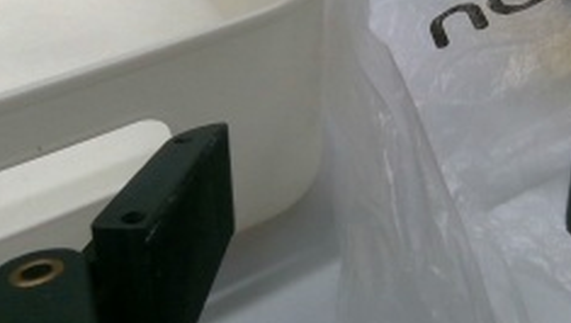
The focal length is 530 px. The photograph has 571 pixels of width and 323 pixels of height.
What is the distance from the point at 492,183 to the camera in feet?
0.674

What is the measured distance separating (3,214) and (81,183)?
30 millimetres

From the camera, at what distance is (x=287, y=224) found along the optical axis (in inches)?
8.03

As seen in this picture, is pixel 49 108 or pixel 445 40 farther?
pixel 445 40

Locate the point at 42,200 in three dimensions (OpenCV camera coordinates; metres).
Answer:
(-0.096, 0.015, 0.223)

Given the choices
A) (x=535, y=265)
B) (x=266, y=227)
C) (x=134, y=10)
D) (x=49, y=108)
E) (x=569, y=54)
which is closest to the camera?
(x=49, y=108)

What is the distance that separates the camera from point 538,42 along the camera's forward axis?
0.820 feet

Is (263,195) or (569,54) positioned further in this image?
(569,54)

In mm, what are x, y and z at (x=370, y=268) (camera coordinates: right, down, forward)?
(31, 38, 187)

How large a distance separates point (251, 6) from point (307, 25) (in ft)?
0.353

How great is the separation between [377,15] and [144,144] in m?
0.141

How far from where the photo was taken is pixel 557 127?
0.725 feet

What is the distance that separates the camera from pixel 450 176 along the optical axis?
21.0 cm

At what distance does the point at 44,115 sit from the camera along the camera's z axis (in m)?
0.126

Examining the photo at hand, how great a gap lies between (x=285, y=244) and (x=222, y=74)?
0.265ft

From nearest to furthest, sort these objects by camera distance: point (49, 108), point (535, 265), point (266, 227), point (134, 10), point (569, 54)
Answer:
point (49, 108)
point (535, 265)
point (266, 227)
point (569, 54)
point (134, 10)

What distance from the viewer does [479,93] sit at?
241 mm

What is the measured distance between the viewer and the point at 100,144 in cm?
24.0

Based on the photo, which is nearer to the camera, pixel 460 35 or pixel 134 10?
pixel 460 35

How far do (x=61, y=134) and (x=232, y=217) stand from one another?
5.1 cm

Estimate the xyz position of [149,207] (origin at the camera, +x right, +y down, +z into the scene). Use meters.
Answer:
(-0.018, 0.006, 0.075)

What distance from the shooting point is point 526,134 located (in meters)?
0.220

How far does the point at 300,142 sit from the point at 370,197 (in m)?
0.046
